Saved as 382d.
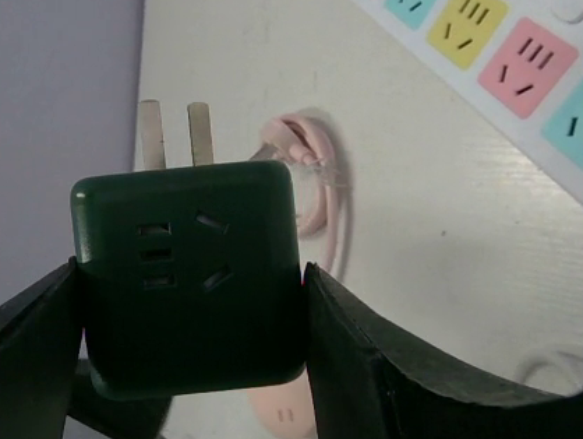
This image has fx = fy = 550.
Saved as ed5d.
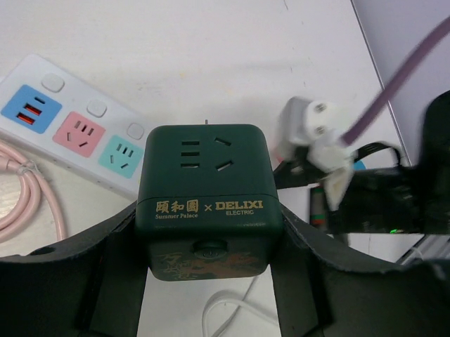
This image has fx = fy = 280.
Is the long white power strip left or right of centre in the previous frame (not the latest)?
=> Right.
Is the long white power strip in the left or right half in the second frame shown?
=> Left.
